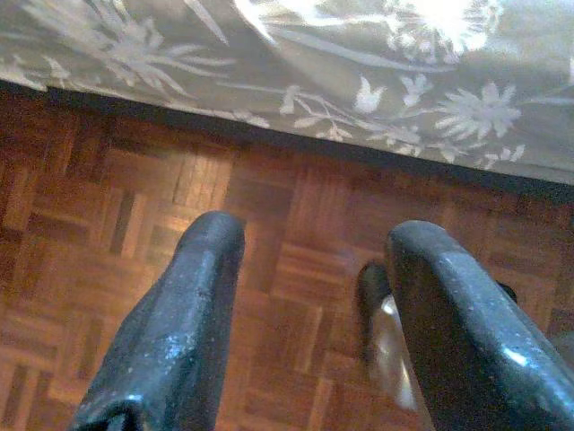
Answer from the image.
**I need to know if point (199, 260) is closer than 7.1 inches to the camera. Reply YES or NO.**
YES

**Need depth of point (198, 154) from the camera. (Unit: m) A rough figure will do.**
That's 0.70 meters.

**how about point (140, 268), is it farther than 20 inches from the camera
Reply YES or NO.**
YES

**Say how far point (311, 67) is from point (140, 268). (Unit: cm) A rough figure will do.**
Approximately 54 centimeters.

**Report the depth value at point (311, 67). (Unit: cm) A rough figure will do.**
Close to 32 centimeters.

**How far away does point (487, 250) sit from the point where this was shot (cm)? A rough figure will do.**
Around 67 centimeters.

